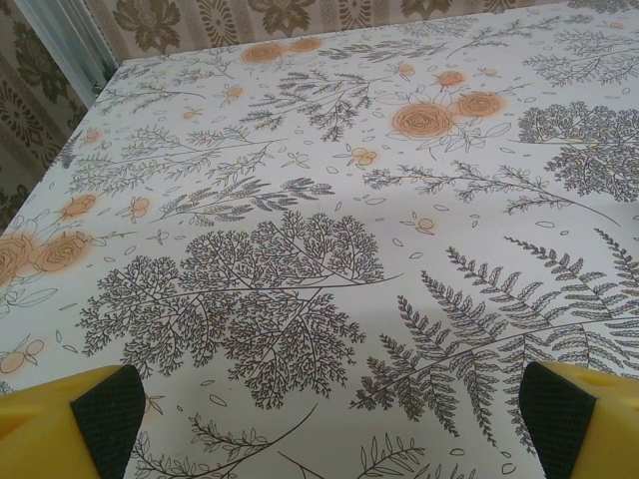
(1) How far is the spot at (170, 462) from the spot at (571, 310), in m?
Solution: Straight line: 0.176 m.
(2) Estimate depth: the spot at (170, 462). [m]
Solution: It's 0.149 m away.
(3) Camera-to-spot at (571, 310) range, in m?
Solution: Looks like 0.165 m.
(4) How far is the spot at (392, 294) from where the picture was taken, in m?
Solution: Its depth is about 0.182 m.
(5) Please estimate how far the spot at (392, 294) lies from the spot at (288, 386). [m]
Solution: Around 0.063 m.
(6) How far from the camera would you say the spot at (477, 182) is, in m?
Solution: 0.220 m.
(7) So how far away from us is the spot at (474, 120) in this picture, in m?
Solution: That's 0.255 m.
